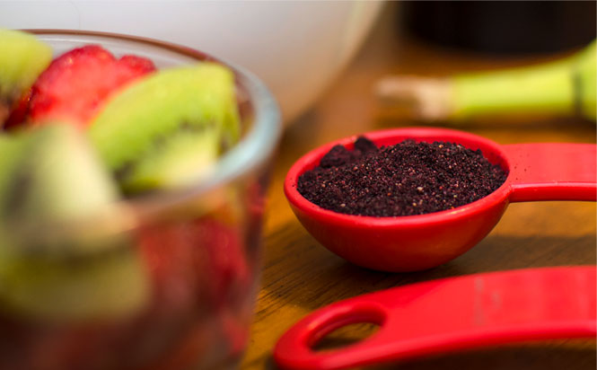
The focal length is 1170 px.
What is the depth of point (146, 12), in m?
0.32
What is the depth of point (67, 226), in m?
0.21
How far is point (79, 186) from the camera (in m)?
0.22
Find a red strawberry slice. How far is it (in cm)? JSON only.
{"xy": [83, 84], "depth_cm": 26.5}
